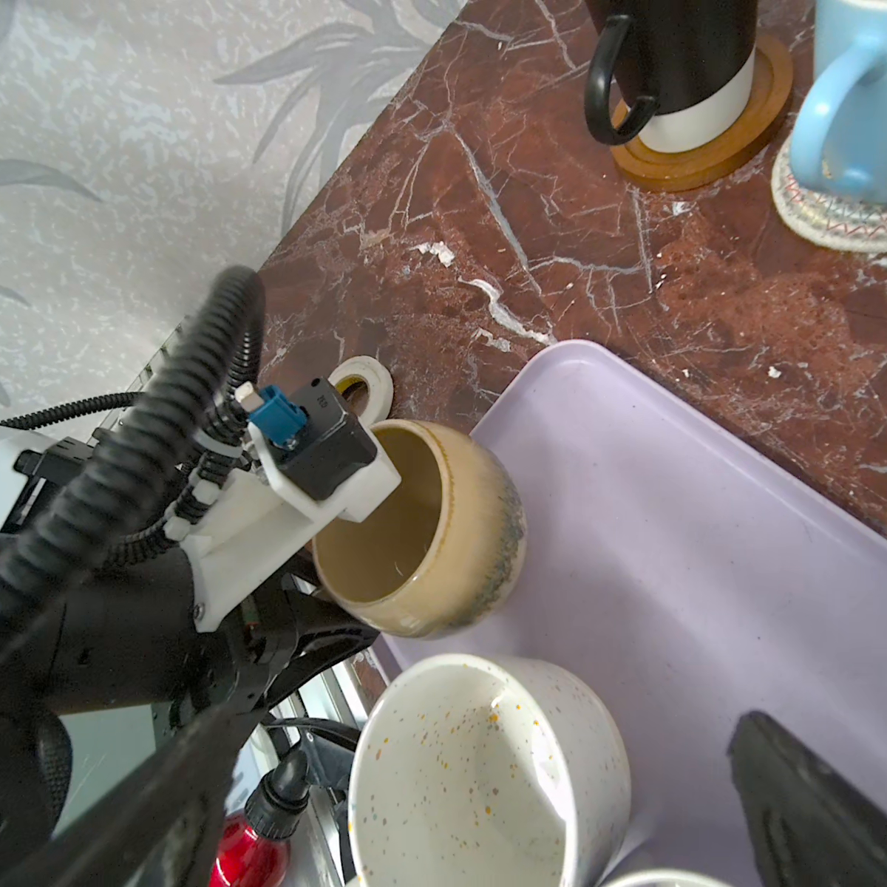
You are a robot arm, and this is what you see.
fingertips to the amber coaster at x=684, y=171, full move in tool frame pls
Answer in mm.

Right 133 millimetres, up 91 millimetres, forward 286 millimetres

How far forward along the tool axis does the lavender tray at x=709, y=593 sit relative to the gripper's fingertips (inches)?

4.7 inches

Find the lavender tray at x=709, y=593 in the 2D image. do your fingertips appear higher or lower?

Lower

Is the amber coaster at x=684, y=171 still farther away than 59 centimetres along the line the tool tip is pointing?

No

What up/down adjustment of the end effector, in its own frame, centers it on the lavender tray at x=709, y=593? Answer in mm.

Down 77 millimetres

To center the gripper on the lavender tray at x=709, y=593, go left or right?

Right

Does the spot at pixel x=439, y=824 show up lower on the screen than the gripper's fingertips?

Yes

